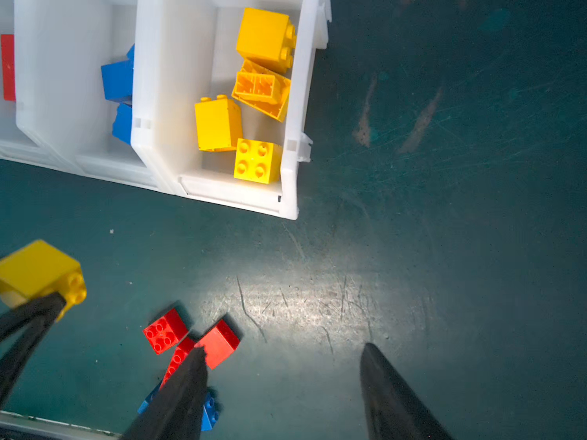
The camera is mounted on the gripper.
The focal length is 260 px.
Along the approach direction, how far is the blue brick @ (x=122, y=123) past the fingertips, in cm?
The remaining forward travel before the fingers are even with the blue brick @ (x=122, y=123) is 20.4 cm.
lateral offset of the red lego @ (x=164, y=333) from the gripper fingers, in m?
The lateral shift required before the jaws line up with the red lego @ (x=164, y=333) is 0.124 m left.
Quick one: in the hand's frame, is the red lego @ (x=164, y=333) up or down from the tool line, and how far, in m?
The gripper's vertical error to the red lego @ (x=164, y=333), expressed in its own frame, is 0.149 m down.
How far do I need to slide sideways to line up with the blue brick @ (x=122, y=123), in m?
Lining my fingers up with the blue brick @ (x=122, y=123) takes a sideways move of 0.149 m left.
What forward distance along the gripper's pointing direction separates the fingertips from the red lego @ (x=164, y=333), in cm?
The remaining forward travel before the fingers are even with the red lego @ (x=164, y=333) is 14.8 cm.
